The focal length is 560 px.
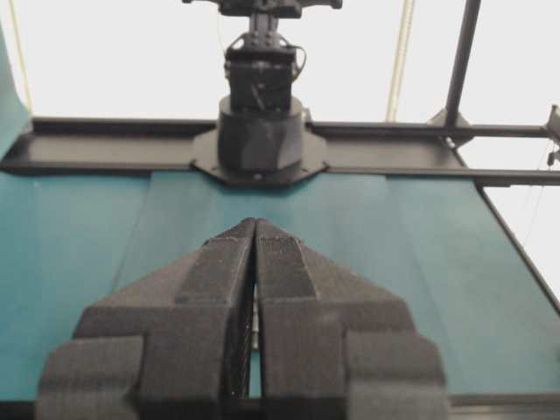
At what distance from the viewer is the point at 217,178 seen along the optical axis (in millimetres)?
731

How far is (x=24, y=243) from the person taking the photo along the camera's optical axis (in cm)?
60.6

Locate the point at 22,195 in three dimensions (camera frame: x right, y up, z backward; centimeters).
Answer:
(-31.1, 1.3, -69.8)

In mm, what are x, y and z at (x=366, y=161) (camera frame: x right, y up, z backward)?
(139, 65, -801)

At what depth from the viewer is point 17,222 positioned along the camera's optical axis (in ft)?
2.111

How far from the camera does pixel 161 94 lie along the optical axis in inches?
38.24

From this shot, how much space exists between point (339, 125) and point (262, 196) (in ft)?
0.804

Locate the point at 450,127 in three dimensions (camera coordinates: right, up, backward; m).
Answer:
(0.291, 0.127, -0.895)

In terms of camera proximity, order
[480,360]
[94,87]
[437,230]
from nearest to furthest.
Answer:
[480,360], [437,230], [94,87]

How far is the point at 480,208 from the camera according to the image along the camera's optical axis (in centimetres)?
69.0

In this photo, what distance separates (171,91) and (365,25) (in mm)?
348

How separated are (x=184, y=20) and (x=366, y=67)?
32.0cm

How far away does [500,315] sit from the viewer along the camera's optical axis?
0.519 metres

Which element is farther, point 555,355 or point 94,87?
point 94,87

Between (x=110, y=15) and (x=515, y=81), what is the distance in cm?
70.2

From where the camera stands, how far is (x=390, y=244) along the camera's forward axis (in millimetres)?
617

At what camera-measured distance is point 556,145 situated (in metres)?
0.898

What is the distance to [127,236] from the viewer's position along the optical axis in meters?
0.622

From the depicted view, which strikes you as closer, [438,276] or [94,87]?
[438,276]

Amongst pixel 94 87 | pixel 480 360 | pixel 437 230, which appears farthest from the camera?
pixel 94 87

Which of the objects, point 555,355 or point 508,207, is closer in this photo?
point 555,355

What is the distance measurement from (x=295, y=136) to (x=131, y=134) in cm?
27.8

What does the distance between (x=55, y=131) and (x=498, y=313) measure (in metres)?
0.685
